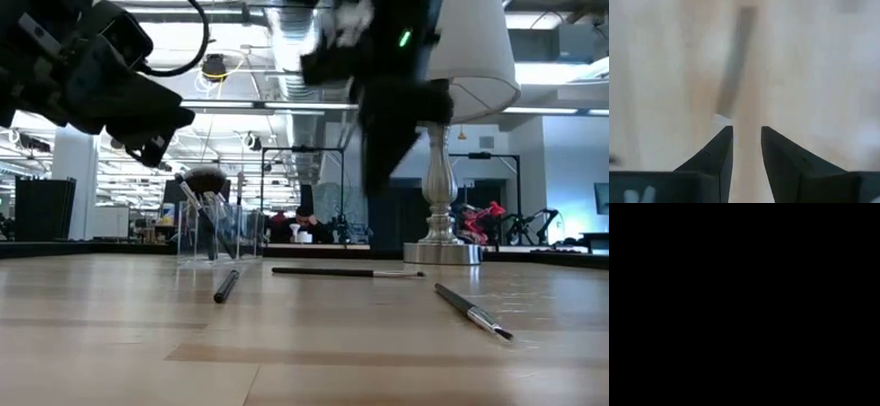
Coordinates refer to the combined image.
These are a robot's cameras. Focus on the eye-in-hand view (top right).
Prompt: Q: fingertip offset to the blurred brush seen at (x=734, y=71) in gripper frame?
Response: left 0.5 cm, up 1.8 cm and forward 8.2 cm

